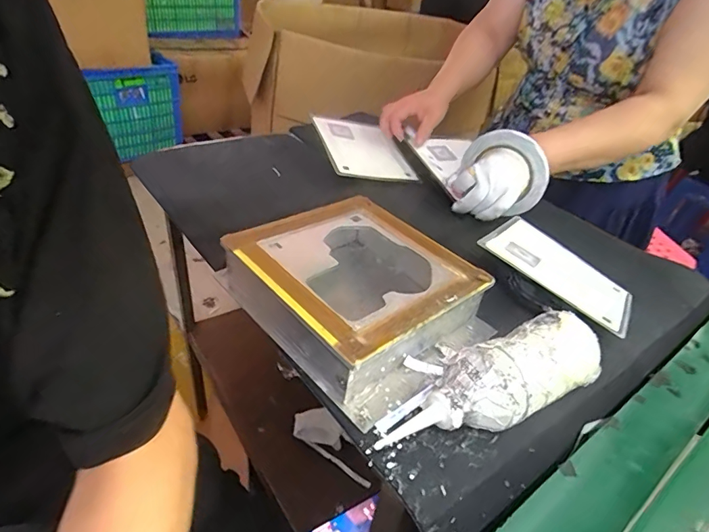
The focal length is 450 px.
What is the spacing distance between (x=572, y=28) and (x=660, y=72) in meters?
0.227

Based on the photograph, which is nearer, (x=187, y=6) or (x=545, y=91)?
(x=545, y=91)

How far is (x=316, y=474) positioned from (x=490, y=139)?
592mm

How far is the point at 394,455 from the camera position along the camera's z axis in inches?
14.07

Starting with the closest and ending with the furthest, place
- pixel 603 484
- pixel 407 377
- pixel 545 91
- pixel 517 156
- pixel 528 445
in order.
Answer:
pixel 603 484 < pixel 528 445 < pixel 407 377 < pixel 517 156 < pixel 545 91

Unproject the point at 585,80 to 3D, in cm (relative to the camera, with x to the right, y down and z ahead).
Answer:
(35.1, -28.1, 68.3)

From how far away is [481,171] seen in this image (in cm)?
60.6

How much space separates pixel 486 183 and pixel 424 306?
0.864 feet

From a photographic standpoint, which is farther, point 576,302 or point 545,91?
point 545,91

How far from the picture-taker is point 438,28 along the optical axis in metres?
1.262

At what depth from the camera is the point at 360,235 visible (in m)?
0.588

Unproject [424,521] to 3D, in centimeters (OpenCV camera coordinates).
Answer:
(5.0, 18.4, 32.4)

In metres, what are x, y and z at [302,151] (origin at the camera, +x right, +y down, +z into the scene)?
(-0.092, -0.203, 0.802)

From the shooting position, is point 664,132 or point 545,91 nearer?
point 664,132

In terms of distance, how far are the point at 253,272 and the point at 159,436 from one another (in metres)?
0.193

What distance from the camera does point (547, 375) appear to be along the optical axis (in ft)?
1.223

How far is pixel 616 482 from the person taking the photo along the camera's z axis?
0.338 metres

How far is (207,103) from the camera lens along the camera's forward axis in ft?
6.590

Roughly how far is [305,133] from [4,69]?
0.706 metres

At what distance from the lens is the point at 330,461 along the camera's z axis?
2.509 feet

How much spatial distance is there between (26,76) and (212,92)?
6.636 ft

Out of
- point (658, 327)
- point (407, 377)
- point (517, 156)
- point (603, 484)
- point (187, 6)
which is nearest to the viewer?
point (603, 484)

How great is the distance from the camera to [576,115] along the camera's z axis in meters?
0.742
